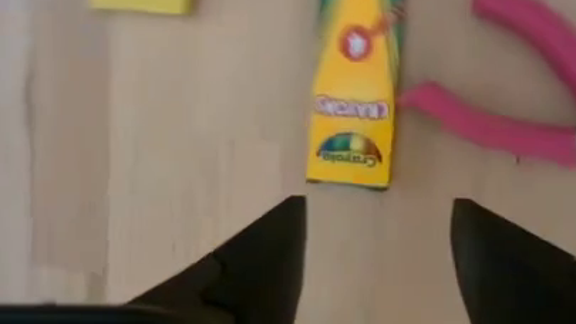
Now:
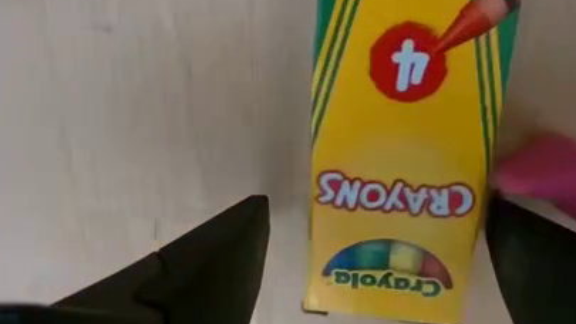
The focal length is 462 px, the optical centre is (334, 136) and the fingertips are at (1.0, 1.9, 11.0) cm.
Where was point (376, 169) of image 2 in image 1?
[342, 94]
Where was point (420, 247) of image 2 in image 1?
[365, 137]
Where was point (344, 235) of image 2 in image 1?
[327, 130]
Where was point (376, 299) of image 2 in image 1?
[343, 169]
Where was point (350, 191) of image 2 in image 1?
[330, 105]
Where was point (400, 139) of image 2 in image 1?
[353, 79]
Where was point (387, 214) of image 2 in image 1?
[348, 118]
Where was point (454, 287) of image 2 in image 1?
[383, 161]
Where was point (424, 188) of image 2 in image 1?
[365, 103]
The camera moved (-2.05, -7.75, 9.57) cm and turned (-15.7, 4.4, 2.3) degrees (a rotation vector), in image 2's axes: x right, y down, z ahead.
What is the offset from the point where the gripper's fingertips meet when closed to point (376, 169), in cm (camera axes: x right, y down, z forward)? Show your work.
Same point in image 1: (342, 94)
Lens distortion: small
Corrected for the turn = (342, 94) rotated by (15.7, -4.4, -2.3) degrees = (301, -40)
Disparity in y = -40 − 169 = -209 px
Pixels from centre = -40 − 136 = -176 px
Depth = (focal length × move down − pixels from centre × move ahead) / disparity = (462 × (-7.75) − (-176) × 9.57) / (-209) = (-3580.5 − (-1684.32)) / (-209) = -1896.18 / (-209) = 9.1 cm
Right of the camera = (x − centre x) × depth / focal length = (376 − 334) × 9.1 / 462 = 0.8 cm
Down from the camera = (y − centre y) × depth / focal length = (169 − 136) × 9.1 / 462 = 0.7 cm
From the fingertips = (right, down, depth) − fingertips = (0.8, 0.7, 9.1) − (1.0, 1.9, 11.0) = (-0.2, -1.2, -1.9) cm
Between the fingers? no
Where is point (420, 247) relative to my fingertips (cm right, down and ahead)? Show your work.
Same point in image 1: (365, 137)
Lens distortion: small
Corrected for the turn = (365, 137) rotated by (15.7, -4.4, -2.3) degrees = (327, 7)
Disparity in y = 7 − 247 = -240 px
Pixels from centre = 7 − 136 = -129 px
Depth = (focal length × move down − pixels from centre × move ahead) / disparity = (462 × (-7.75) − (-129) × 9.57) / (-240) = (-3580.5 − (-1234.53)) / (-240) = -2345.97 / (-240) = 9.8 cm
Right of the camera = (x − centre x) × depth / focal length = (420 − 334) × 9.8 / 462 = 1.8 cm
Down from the camera = (y − centre y) × depth / focal length = (247 − 136) × 9.8 / 462 = 2.4 cm
From the fingertips = (right, down, depth) − fingertips = (1.8, 2.4, 9.8) − (1.0, 1.9, 11.0) = (0.8, 0.5, -1.2) cm
Between the fingers? yes
